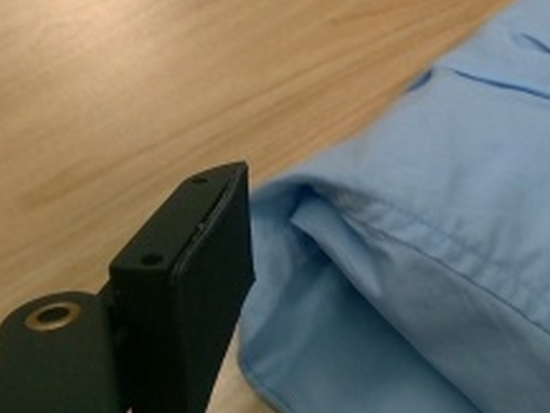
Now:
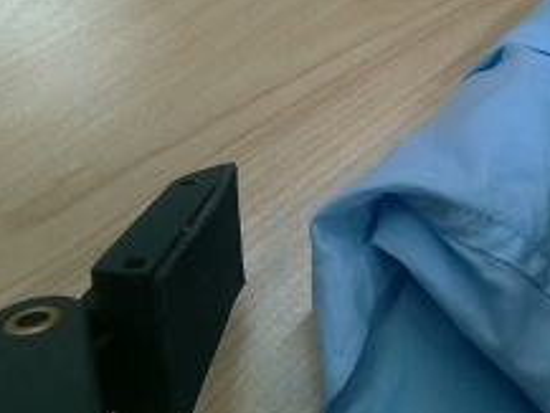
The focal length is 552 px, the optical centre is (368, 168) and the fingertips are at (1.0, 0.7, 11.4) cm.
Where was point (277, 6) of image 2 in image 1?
[257, 29]
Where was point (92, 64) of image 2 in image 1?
[99, 78]
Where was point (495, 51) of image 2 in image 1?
[425, 73]
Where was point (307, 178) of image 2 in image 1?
[260, 177]
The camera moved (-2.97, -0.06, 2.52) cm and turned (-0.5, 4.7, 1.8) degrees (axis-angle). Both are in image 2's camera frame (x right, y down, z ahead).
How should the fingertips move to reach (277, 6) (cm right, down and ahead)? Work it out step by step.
Same point in image 1: (257, 29)
Lens distortion: small
Corrected for the turn = (257, 29) rotated by (0.5, -4.7, -1.8) degrees = (204, 25)
Parallax in x = 204 - 277 = -73 px
Pixels from centre = 204 - 368 = -164 px
Depth = (focal length · move right - pixels from centre · move ahead) / parallax = (552 · (-2.97) - (-164) · 2.52) / (-73) = (-1639.44 - (-413.28)) / (-73) = -1226.16 / (-73) = 16.8 cm
Right of the camera = (x - centre x) · depth / focal length = (277 - 368) · 16.8 / 552 = -2.8 cm
Down from the camera = (y - centre y) · depth / focal length = (6 - 168) · 16.8 / 552 = -4.9 cm
Offset = (right, down, depth) - fingertips = (-2.8, -4.9, 16.8) - (1.0, 0.7, 11.4) = (-3.8, -5.6, 5.4) cm
Between the fingers? no
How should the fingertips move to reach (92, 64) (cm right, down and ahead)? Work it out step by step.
Same point in image 1: (99, 78)
Lens distortion: small
Corrected for the turn = (99, 78) rotated by (0.5, -4.7, -1.8) degrees = (37, 78)
Parallax in x = 37 - 92 = -55 px
Pixels from centre = 37 - 368 = -331 px
Depth = (focal length · move right - pixels from centre · move ahead) / parallax = (552 · (-2.97) - (-331) · 2.52) / (-55) = (-1639.44 - (-834.12)) / (-55) = -805.32 / (-55) = 14.6 cm
Right of the camera = (x - centre x) · depth / focal length = (92 - 368) · 14.6 / 552 = -7.3 cm
Down from the camera = (y - centre y) · depth / focal length = (64 - 168) · 14.6 / 552 = -2.8 cm
Offset = (right, down, depth) - fingertips = (-7.3, -2.8, 14.6) - (1.0, 0.7, 11.4) = (-8.3, -3.5, 3.2) cm
Between the fingers? no
